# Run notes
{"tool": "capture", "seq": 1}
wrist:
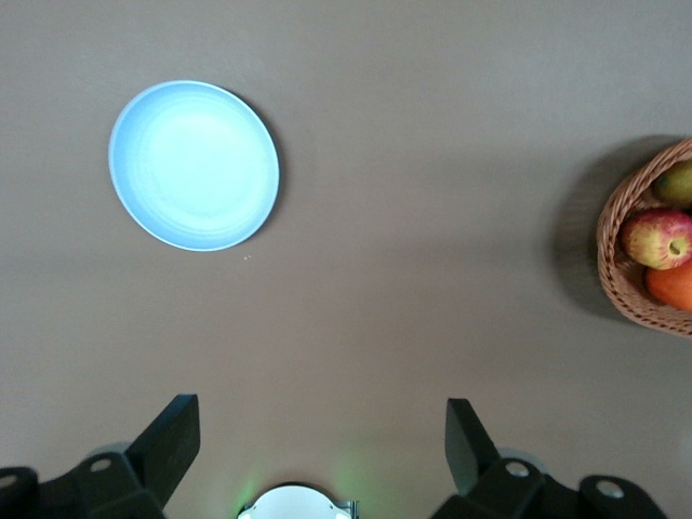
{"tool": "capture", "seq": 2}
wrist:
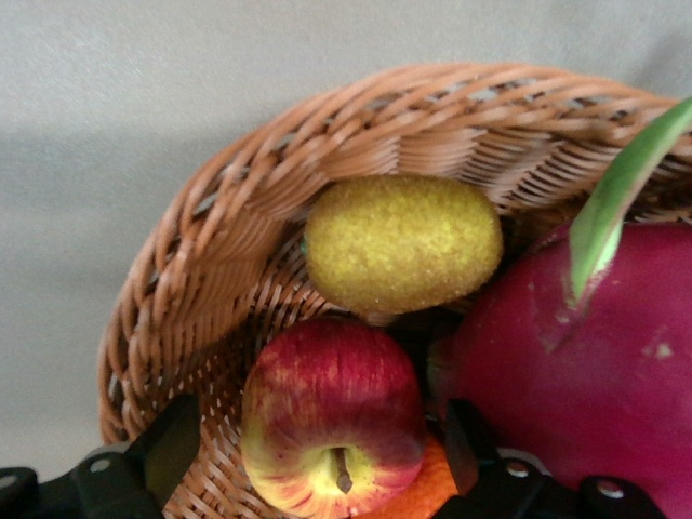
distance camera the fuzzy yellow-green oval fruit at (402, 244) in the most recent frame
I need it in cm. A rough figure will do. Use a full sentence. The camera sees the fuzzy yellow-green oval fruit at (402, 244) in the most recent frame at a depth of 12 centimetres.
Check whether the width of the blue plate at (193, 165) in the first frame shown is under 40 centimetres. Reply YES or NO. YES
